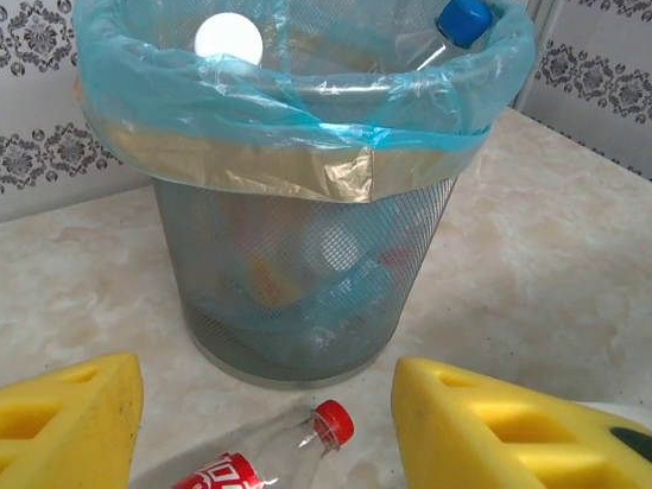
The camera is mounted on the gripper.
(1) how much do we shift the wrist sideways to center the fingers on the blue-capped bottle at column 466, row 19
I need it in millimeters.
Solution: Maybe 128 millimeters right.
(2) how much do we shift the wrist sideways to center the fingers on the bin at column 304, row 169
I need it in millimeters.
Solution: Maybe 16 millimeters right.
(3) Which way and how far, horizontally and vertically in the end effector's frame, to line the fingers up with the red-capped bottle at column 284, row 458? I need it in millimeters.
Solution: Shift 12 millimeters right and 209 millimeters down.
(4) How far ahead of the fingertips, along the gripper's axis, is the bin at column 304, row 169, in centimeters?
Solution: The bin at column 304, row 169: 12.8 centimeters.
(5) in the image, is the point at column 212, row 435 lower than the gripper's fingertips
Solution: Yep.
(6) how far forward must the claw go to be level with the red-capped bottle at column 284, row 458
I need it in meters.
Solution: Approx. 0.132 meters.
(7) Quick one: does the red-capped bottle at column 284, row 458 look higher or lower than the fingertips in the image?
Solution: In the image, the red-capped bottle at column 284, row 458 appears lower than the fingertips.
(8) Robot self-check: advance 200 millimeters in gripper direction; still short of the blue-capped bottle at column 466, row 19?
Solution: yep
